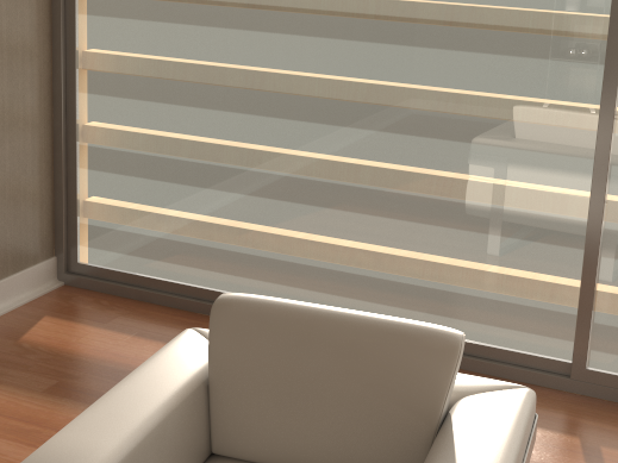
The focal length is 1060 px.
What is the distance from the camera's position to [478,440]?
7.10 ft

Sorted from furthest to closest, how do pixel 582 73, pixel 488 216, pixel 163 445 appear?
1. pixel 488 216
2. pixel 582 73
3. pixel 163 445

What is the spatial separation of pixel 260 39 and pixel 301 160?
0.48 meters

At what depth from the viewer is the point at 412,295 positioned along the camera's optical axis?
3.93m

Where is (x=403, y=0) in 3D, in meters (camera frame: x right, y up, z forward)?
(0.33, 0.81, 3.65)

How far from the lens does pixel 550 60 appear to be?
11.5 feet

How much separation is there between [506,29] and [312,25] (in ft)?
2.36

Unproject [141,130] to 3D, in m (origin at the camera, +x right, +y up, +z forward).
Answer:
(-0.67, 0.41, 4.23)

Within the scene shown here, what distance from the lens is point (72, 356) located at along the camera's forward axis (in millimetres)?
3863

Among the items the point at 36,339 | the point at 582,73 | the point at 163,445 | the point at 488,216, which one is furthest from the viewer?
the point at 36,339

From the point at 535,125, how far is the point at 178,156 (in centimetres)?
143

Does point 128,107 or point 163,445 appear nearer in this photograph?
point 163,445

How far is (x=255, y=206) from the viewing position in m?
4.11

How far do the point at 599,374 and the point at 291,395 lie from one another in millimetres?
1703

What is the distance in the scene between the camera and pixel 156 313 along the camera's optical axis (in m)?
4.29

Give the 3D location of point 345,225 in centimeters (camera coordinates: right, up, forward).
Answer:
(14, 2, 397)

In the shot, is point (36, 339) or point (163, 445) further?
point (36, 339)

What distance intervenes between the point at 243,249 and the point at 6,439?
4.13ft

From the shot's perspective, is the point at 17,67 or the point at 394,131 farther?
the point at 17,67

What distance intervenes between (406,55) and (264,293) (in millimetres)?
1121

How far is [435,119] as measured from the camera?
3.72 m

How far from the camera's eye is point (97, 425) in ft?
7.09

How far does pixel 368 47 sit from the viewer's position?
12.3ft
